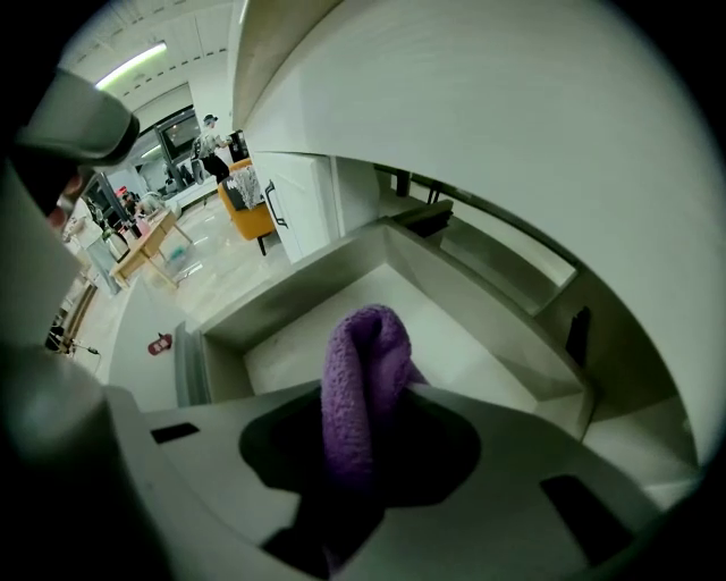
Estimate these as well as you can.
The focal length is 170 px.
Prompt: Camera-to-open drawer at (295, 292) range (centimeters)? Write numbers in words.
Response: fifteen centimetres

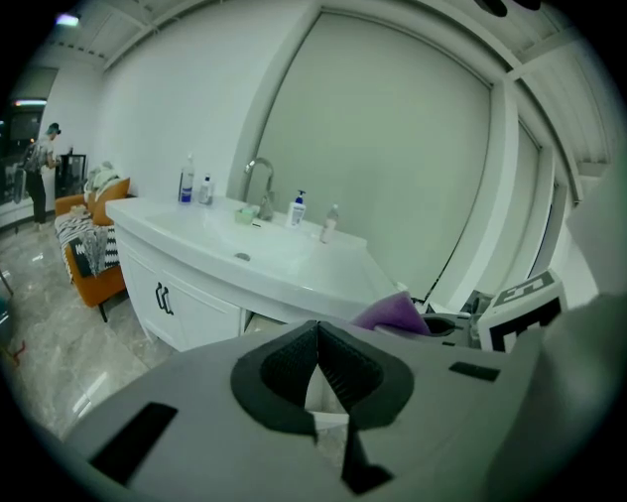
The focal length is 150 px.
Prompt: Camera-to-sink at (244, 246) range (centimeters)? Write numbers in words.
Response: sixty centimetres

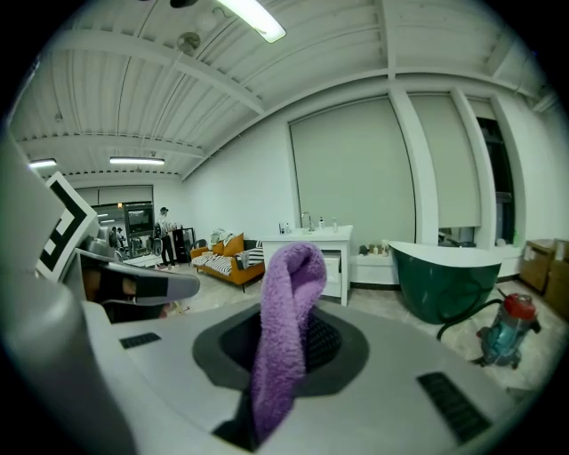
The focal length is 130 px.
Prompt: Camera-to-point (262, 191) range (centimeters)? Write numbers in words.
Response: two hundred eleven centimetres

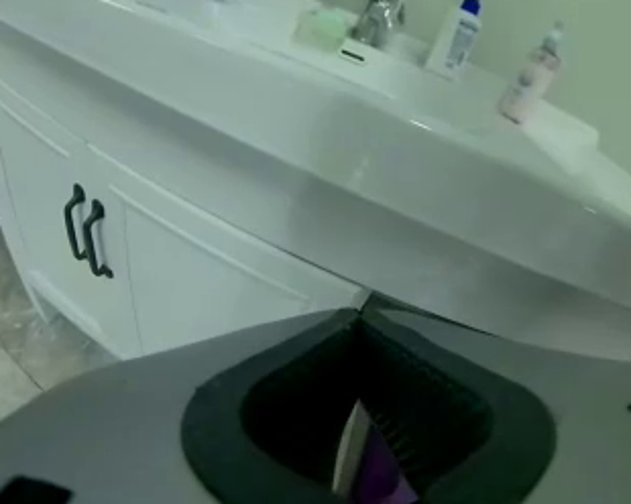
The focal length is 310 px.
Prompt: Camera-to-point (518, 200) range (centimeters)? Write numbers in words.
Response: twelve centimetres

